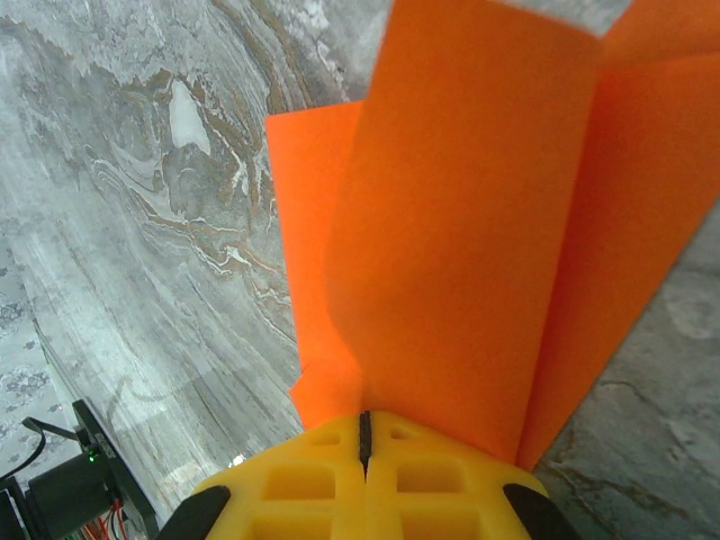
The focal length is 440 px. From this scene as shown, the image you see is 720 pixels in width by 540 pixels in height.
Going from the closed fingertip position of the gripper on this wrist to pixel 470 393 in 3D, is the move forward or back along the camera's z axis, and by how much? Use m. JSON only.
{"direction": "back", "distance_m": 0.021}

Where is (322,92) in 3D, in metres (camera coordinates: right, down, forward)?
(-0.007, -0.031, 0.076)

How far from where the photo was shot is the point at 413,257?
2.81 inches

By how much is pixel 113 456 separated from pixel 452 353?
0.454 meters

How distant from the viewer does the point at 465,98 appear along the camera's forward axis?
57mm

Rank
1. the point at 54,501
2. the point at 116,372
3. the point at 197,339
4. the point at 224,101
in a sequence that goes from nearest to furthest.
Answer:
the point at 224,101
the point at 197,339
the point at 116,372
the point at 54,501

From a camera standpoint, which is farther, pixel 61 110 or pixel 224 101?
pixel 61 110

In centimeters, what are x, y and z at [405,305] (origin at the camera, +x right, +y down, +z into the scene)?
(0.8, 0.6, 7.6)

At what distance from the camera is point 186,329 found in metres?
0.164

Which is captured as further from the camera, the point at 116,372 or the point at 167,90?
the point at 116,372

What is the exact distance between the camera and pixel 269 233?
0.335ft

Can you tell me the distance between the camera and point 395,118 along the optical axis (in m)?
0.065

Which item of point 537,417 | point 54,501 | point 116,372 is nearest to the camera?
point 537,417

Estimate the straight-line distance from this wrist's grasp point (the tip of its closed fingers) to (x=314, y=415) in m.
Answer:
0.019

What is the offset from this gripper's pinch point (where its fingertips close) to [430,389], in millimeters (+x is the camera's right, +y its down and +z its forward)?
(11, -14, -15)

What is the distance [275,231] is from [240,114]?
0.087ft

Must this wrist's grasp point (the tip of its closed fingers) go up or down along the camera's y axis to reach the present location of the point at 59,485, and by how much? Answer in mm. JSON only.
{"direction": "down", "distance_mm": 158}

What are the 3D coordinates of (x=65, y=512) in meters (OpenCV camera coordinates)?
(-0.263, 0.215, 0.386)

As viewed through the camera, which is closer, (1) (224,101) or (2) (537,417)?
(2) (537,417)

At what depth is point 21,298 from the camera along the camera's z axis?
0.605m

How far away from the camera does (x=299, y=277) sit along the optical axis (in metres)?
0.098

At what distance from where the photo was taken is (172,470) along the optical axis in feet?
0.856

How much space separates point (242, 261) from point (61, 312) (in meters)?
0.362

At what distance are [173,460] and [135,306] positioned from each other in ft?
0.336

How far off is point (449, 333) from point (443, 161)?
0.028 meters

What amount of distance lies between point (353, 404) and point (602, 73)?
75 mm

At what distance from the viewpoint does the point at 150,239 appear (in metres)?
0.162
